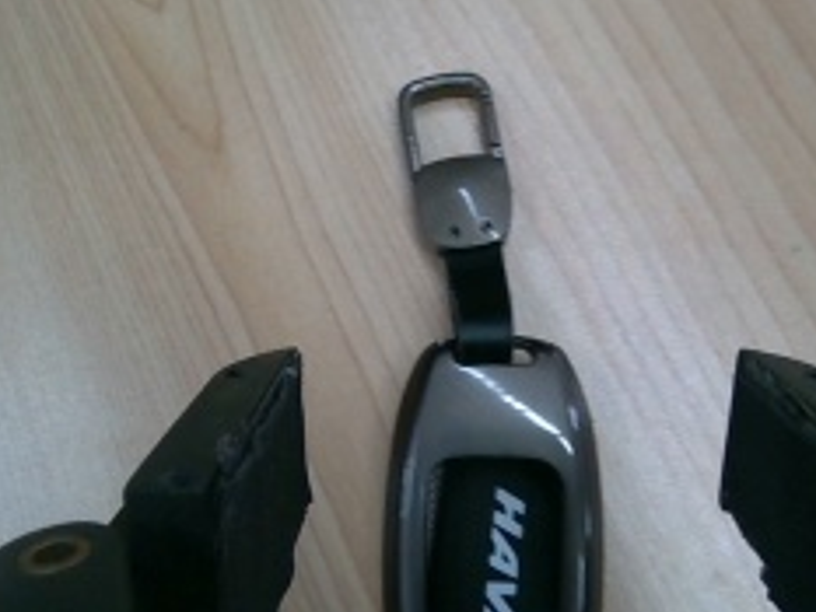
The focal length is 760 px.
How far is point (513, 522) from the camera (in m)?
0.14
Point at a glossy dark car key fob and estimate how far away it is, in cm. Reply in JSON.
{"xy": [495, 484], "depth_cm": 14.0}
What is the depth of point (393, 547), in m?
0.14
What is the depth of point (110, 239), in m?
0.17
